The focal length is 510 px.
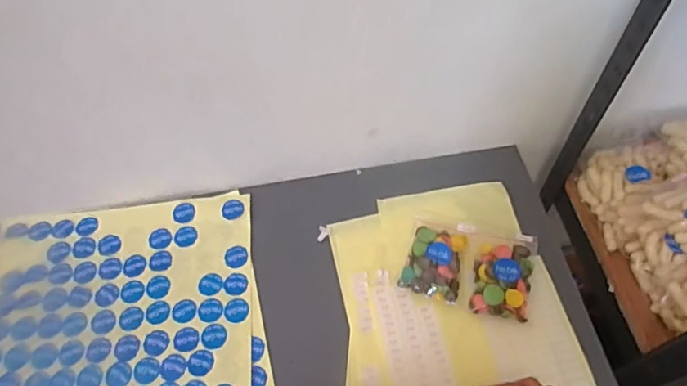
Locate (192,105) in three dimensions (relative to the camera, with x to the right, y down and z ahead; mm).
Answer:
(-156, -90, 527)

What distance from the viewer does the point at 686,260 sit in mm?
548

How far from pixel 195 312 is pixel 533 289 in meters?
0.378

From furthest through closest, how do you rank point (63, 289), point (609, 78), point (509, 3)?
point (63, 289) → point (609, 78) → point (509, 3)

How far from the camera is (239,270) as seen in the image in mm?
606

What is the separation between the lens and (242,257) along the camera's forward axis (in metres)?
0.611

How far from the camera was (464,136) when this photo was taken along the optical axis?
0.650m

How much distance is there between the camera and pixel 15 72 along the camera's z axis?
0.431 metres

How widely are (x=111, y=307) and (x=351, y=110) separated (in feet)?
1.162

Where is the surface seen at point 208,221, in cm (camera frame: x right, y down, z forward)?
(-16.9, 3.5, 63.6)

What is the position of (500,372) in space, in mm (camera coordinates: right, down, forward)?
(161, 184, 524)

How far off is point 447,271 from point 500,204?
117 mm

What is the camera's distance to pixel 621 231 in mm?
603

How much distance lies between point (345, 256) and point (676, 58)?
0.435 m

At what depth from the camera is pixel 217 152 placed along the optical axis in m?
0.604

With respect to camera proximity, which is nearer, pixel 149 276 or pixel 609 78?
pixel 609 78

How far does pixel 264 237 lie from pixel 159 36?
269 millimetres

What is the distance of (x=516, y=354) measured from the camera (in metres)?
0.532

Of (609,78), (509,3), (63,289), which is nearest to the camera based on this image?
(509,3)

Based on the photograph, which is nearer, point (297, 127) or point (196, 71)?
point (196, 71)

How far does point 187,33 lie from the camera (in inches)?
17.93

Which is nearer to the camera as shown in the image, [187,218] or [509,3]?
[509,3]

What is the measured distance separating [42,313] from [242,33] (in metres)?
0.402
